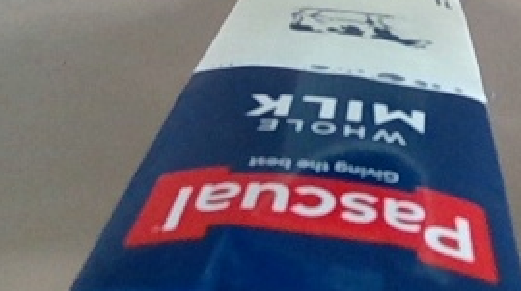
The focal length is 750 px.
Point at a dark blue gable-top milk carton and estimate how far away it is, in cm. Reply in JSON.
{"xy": [305, 249], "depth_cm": 10.2}
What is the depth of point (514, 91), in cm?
29.1
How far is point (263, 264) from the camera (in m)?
0.099
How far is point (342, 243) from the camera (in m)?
0.104
